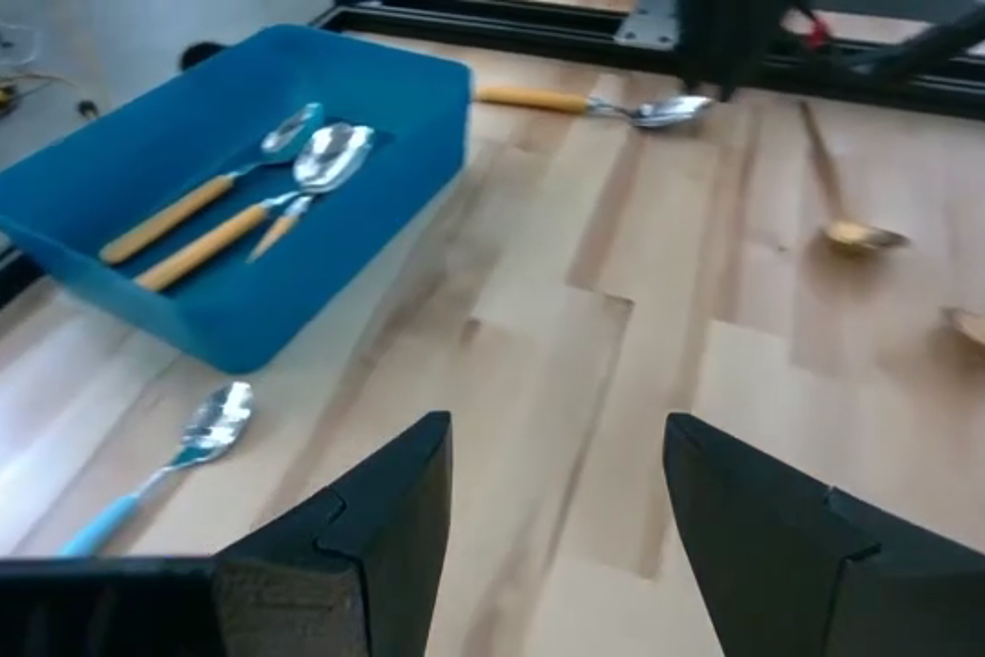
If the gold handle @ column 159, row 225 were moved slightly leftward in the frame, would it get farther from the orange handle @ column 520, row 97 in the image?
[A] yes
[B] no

A

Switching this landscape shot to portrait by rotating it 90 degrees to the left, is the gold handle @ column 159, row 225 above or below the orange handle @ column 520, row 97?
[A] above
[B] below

B

